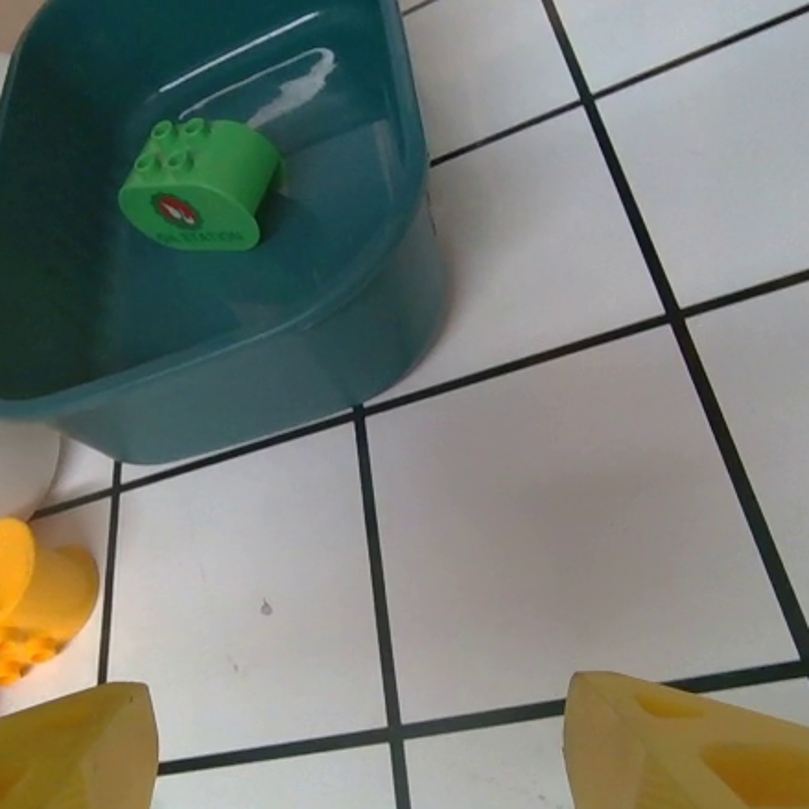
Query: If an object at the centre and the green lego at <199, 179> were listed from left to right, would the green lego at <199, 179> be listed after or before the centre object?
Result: before
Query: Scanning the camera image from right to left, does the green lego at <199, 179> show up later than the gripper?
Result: yes
